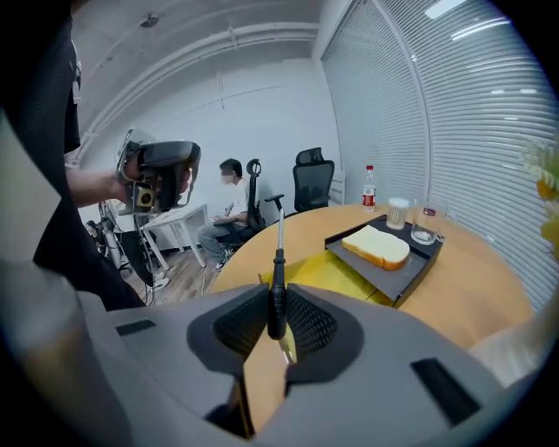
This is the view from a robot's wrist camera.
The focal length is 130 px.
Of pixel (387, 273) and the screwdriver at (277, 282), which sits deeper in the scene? Pixel (387, 273)
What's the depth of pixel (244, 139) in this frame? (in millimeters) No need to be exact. 1547 mm
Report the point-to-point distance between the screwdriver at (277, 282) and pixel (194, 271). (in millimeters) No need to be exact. 1963 mm
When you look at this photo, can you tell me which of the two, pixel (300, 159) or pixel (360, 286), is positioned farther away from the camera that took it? Pixel (300, 159)
